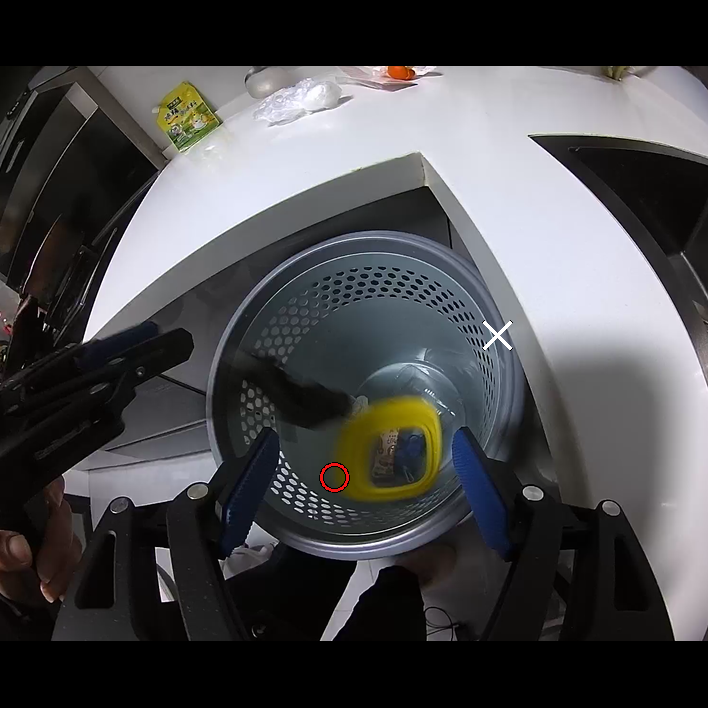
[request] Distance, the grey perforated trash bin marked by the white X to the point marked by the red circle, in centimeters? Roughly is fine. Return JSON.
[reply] {"value_cm": 26}
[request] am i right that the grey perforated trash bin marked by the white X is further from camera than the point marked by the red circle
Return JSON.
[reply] {"value": false}
